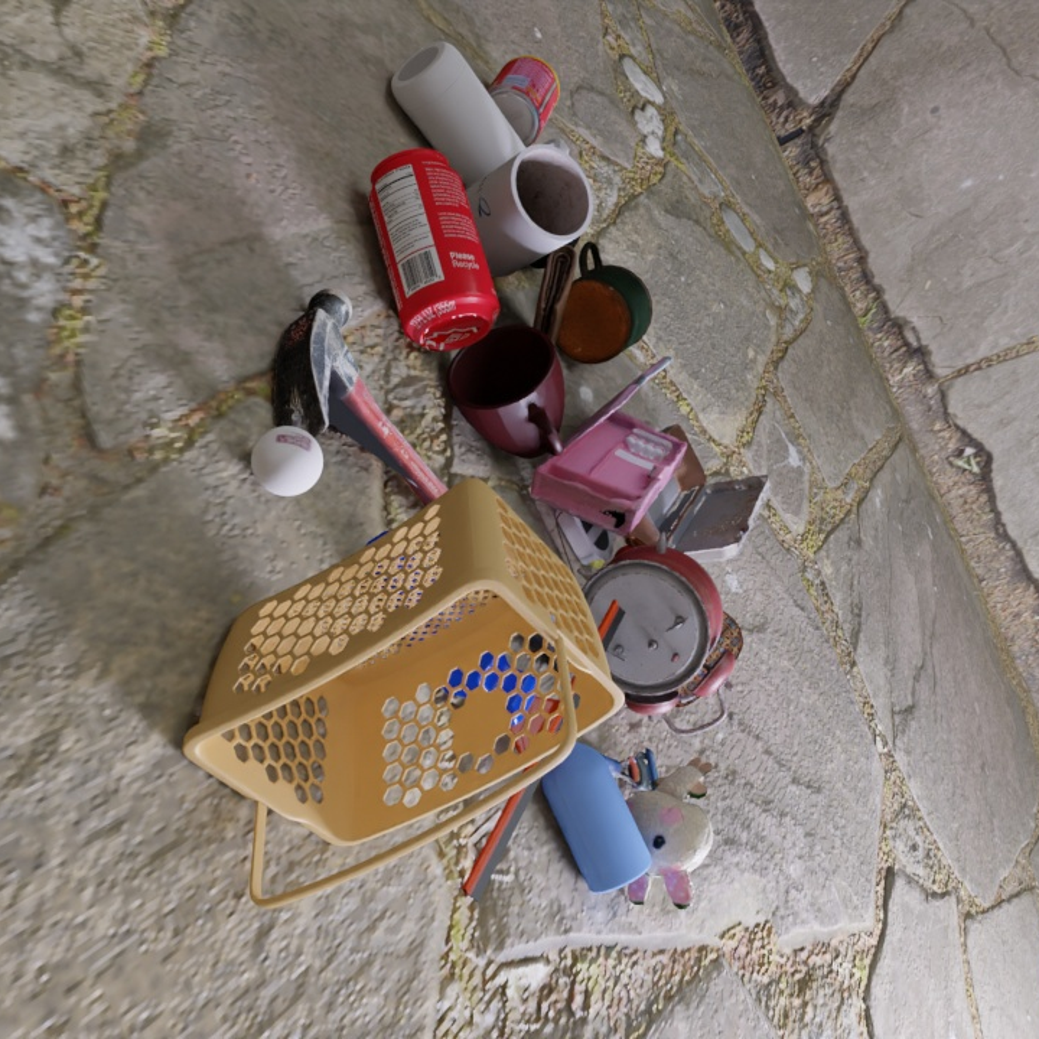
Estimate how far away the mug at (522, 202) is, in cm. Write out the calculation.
Edge pixels: (478, 231), (586, 176)
Real size parallel to the image plane ≈ 10.4 cm
Size in pixels = sqrt((586 - 478)^2 + (231 - 176)^2) = 121 px
Focal length ≈ 1320 px
Depth = focal length * real size / size in pixels = 1320 * 10.4 / 121 = 113.5 cm
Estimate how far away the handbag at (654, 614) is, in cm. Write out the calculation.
Edge pixels: (628, 546), (692, 704)
Real size parallel to the image plane ≈ 14.2 cm
Size in pixels = sqrt((692 - 628)^2 + (704 - 546)^2) = 170 px
Depth = focal length * real size / size in pixels = 1320 * 14.2 / 170 = 110.3 cm
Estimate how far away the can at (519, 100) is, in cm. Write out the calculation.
Edge pixels: (499, 70), (542, 133)
Real size parallel to the image plane ≈ 7.7 cm
Size in pixels = sqrt((542 - 499)^2 + (133 - 70)^2) = 76 px
Depth = focal length * real size / size in pixels = 1320 * 7.7 / 76 = 133.7 cm
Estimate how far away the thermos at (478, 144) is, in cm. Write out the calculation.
Edge pixels: (438, 41), (555, 250)
Real size parallel to the image plane ≈ 22.1 cm
Size in pixels = sqrt((555 - 438)^2 + (250 - 41)^2) = 240 px
Depth = focal length * real size / size in pixels = 1320 * 22.1 / 240 = 121.6 cm
